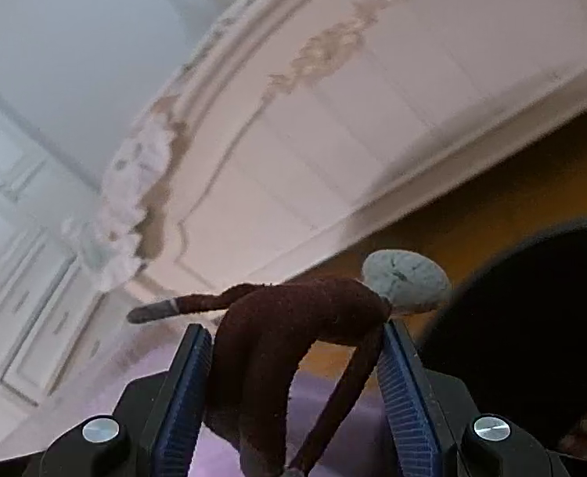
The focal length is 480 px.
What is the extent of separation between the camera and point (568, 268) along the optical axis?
1.149 feet

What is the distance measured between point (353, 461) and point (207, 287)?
1.158m

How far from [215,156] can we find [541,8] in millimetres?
754

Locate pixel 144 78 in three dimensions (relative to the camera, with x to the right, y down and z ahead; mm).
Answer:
(-926, -988, 2797)

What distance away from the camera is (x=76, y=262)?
8.135 ft

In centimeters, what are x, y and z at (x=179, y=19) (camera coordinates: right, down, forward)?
(-72.5, -138.7, 280.6)

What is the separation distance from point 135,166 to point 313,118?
1.377ft

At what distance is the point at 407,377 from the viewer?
3.72 inches

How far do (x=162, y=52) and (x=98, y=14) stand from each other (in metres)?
0.493

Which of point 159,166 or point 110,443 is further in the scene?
point 159,166

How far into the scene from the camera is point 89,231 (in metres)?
1.291

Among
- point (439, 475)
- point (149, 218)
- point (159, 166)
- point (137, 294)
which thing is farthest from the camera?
point (137, 294)

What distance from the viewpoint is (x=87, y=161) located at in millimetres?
2774

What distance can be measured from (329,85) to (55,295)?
2007mm

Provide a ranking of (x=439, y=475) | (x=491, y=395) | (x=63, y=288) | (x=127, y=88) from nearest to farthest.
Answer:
(x=439, y=475) → (x=491, y=395) → (x=63, y=288) → (x=127, y=88)

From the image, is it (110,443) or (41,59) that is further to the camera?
(41,59)

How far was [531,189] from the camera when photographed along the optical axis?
3.371 feet

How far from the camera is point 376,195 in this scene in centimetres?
109.0

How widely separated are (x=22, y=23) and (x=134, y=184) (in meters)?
2.237

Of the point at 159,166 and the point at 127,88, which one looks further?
the point at 127,88

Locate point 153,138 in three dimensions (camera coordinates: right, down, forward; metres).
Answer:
(-0.307, -0.219, 1.020)

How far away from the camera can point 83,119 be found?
271.2 cm

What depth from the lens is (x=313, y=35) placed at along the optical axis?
2.771ft
